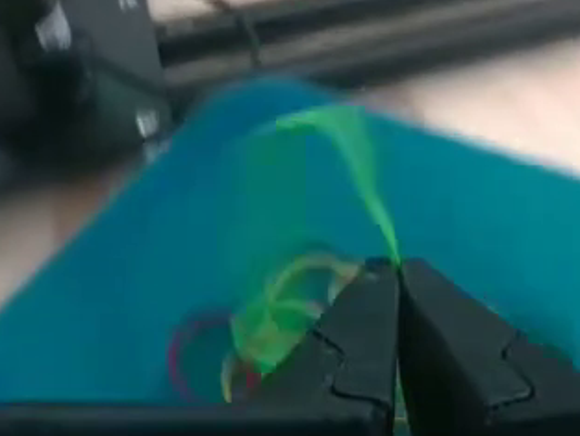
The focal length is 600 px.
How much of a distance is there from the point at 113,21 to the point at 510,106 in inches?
7.90

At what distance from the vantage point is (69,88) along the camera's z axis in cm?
26.3

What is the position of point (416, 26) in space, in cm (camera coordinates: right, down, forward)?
(6.5, -9.8, 29.9)

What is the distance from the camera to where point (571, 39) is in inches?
11.82

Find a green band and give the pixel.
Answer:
(360,156)

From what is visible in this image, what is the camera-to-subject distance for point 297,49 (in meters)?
0.302

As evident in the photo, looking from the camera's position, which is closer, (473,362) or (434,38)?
(473,362)

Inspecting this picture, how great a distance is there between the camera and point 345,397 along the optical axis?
6.1cm

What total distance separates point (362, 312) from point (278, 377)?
20mm

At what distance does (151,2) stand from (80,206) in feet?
0.462

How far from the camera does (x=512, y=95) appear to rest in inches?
10.92

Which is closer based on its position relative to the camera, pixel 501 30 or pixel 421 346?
pixel 421 346

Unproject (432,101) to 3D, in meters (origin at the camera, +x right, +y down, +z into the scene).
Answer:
(0.069, -0.056, 0.281)

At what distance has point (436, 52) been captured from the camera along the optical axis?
0.290 metres

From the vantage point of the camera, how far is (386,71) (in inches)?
11.39

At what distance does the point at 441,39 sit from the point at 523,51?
0.047 m

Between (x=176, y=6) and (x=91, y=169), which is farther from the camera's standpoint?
(x=176, y=6)

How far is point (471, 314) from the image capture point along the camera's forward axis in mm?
80
